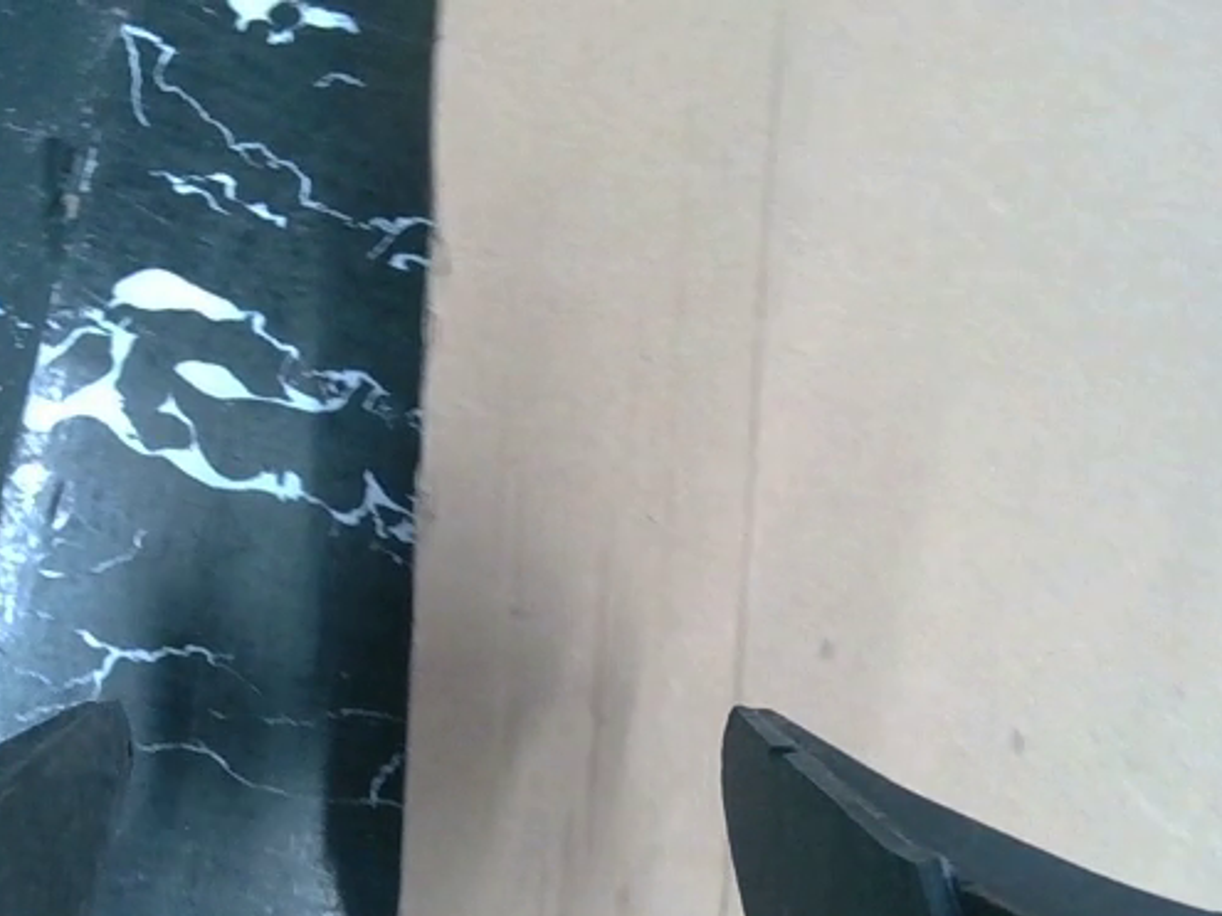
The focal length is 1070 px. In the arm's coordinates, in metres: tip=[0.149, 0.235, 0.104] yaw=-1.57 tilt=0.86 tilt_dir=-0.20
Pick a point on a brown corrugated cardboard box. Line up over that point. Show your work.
Brown corrugated cardboard box: pixel (976, 344)
Going straight down, the gripper lands at: (341, 669)
Gap right in the image ≈ 0.108 m
Gap up in the image ≈ 0.062 m
Image right, in the arm's axes = (cos(yaw), sin(yaw)) = (cos(-1.57), sin(-1.57)) = (0.001, -1.000)
Image up, in the arm's axes = (-sin(yaw), cos(yaw)) = (1.000, 0.001)
Move = gap right × image right + gap up × image up = 0.108 × (0.001, -1.000) + 0.062 × (1.000, 0.001) = (0.062, -0.108) m
Goal = tip + move = (0.149, 0.235) + (0.062, -0.108) = (0.211, 0.127) m
Distance to move = √(0.062² + (-0.108)²) = 0.125 m
Lined up already (within 0.02 m)? 0.125 ≥ 0.02, so no
